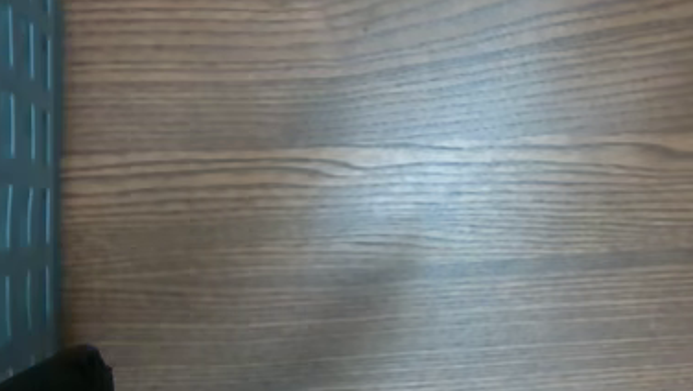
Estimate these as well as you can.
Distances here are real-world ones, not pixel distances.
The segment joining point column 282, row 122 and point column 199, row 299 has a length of 109 mm.
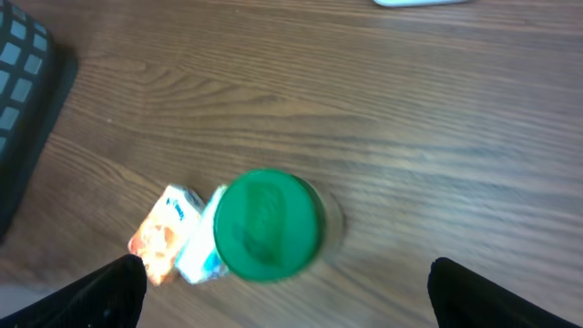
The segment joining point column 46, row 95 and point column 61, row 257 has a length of 204 mm.
